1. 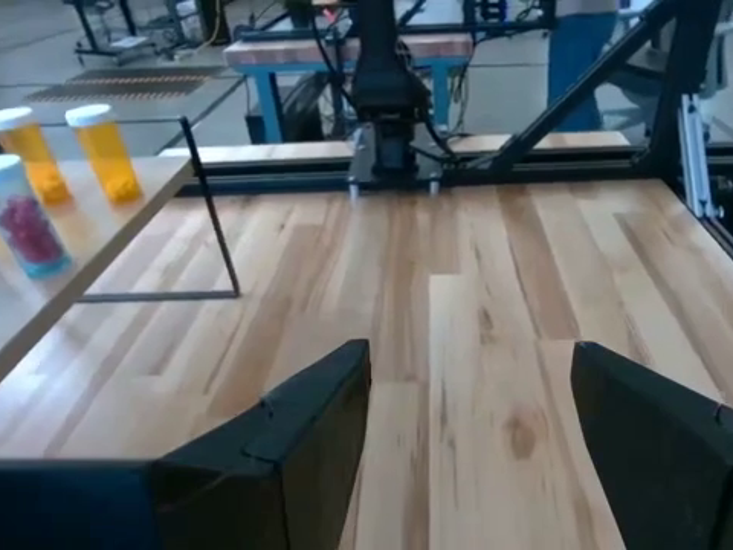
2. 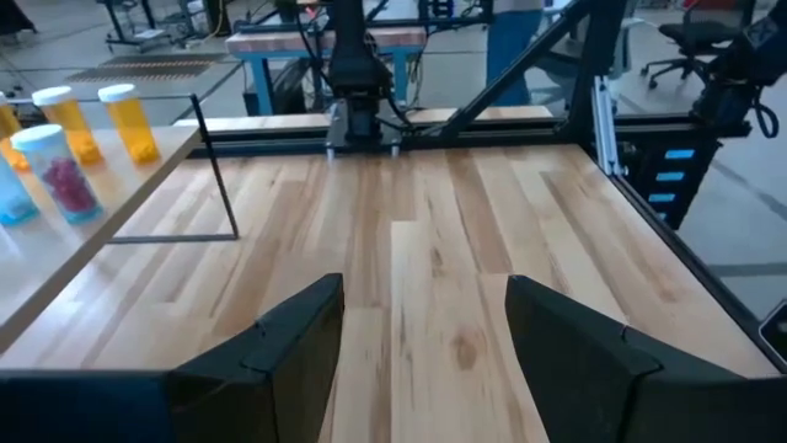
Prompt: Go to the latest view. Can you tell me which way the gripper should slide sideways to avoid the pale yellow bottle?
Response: right

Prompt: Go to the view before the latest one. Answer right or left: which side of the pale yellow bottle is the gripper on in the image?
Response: right

